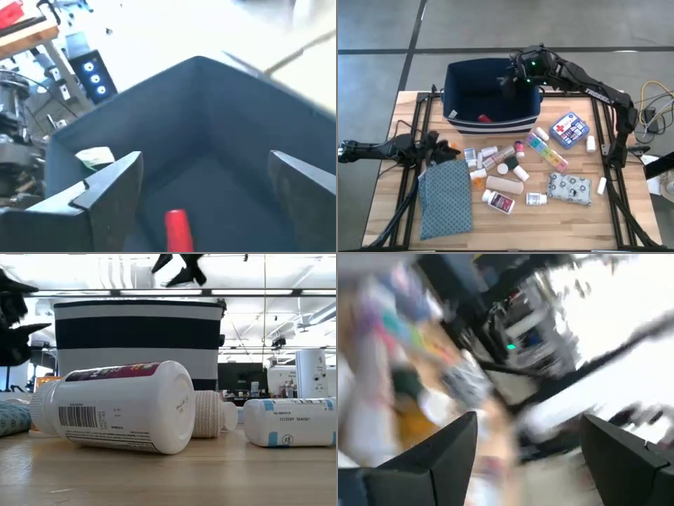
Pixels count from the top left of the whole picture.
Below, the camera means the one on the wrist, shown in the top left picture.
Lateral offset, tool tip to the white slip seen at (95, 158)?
left by 15.7 centimetres
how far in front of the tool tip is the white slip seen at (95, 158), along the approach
21.3 centimetres
